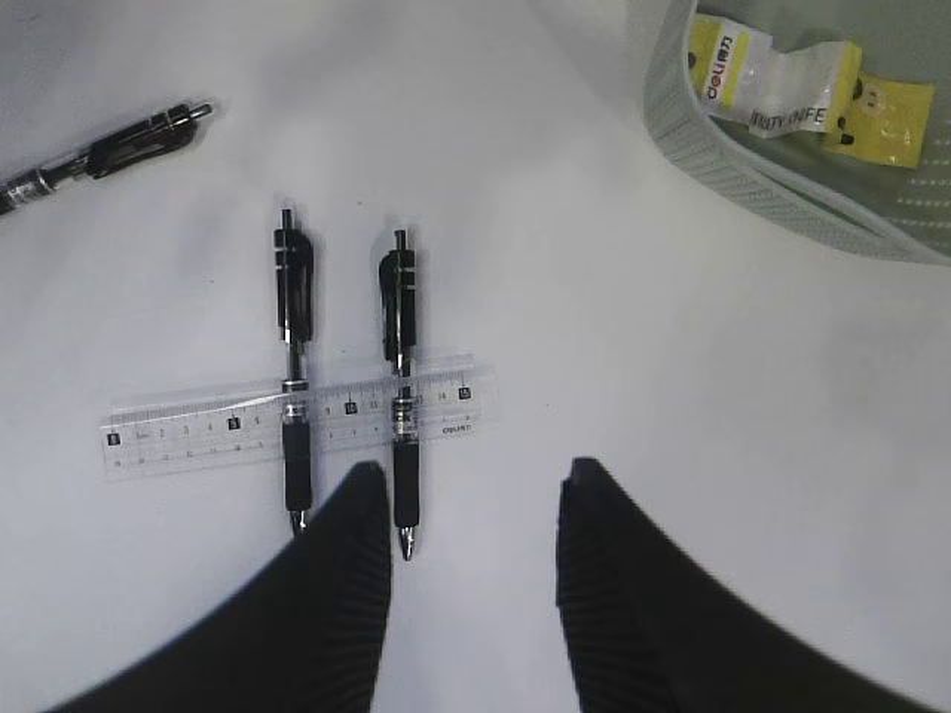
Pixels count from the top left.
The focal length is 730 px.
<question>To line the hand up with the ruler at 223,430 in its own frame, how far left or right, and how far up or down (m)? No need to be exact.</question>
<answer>Left: 0.11 metres, down: 0.10 metres.</answer>
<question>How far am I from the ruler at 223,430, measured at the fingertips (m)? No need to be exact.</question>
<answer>About 0.23 metres.</answer>
